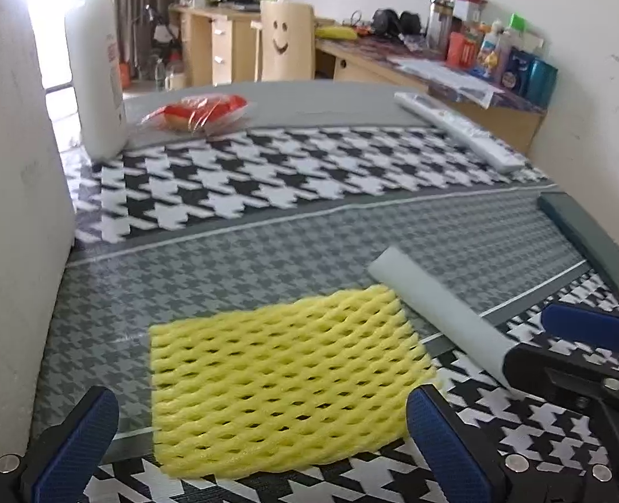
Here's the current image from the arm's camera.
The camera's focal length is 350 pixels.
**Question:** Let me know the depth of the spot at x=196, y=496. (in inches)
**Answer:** Around 3.8 inches.

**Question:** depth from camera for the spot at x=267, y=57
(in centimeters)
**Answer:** 113.1 centimeters from the camera.

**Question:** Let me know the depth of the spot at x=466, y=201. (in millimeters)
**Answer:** The camera is 274 millimeters from the spot at x=466, y=201.

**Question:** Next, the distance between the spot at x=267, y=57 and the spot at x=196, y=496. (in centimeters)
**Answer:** Roughly 130.3 centimeters in a straight line.

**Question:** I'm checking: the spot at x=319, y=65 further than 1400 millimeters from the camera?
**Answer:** no

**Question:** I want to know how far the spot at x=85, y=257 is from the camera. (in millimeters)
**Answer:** I'd say 170 millimeters.

